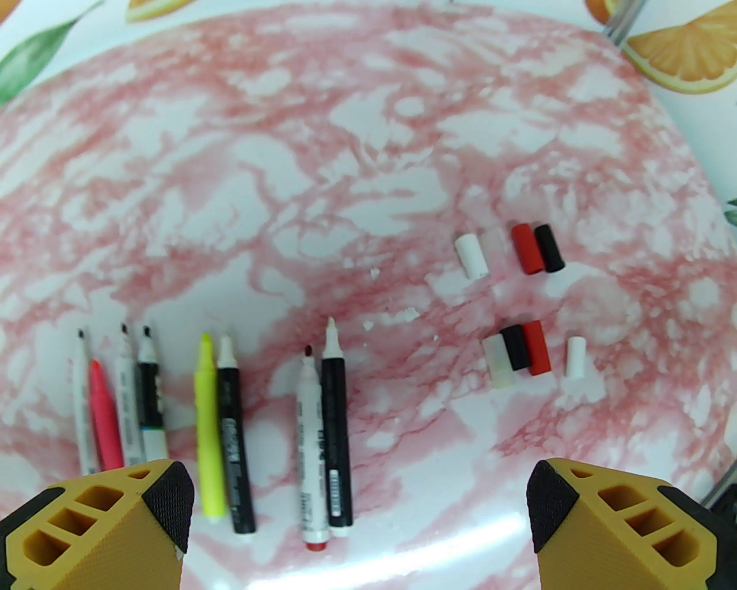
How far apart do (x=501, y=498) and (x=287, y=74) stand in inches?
15.87

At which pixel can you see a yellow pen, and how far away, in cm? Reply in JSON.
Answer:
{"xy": [208, 427], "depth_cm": 21.4}

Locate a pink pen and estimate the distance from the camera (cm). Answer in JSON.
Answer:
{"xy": [107, 420], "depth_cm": 20.6}

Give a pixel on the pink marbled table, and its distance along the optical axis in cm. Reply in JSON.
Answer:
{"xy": [357, 173], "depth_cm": 29.3}

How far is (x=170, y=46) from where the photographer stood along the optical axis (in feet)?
1.104

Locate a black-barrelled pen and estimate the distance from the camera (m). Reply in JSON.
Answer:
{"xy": [335, 432], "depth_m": 0.220}

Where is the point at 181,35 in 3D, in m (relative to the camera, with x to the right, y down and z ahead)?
(-0.212, -0.314, 0.345)

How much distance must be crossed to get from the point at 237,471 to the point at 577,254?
1.000 feet

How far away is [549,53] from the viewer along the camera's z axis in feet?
1.286

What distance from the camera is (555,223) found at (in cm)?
29.8

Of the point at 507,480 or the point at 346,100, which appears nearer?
the point at 507,480

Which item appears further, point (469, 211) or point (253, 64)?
point (253, 64)

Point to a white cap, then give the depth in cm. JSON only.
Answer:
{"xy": [471, 257], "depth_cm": 26.6}

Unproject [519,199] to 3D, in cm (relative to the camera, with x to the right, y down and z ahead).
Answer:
(13.6, -8.2, 30.1)

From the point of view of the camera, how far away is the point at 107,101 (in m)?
0.305

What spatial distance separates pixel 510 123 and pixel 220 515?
40.5 cm

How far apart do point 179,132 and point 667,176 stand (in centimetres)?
55.5

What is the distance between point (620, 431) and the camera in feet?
0.809

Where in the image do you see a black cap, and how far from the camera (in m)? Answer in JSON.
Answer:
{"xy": [515, 347], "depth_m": 0.249}

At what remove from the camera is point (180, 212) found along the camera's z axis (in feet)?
0.886

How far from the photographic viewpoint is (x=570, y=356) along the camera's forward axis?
0.839ft

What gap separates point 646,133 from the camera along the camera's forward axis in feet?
1.212

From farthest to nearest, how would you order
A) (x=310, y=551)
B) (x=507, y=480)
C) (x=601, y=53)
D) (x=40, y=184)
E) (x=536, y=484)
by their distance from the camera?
(x=601, y=53)
(x=40, y=184)
(x=507, y=480)
(x=310, y=551)
(x=536, y=484)
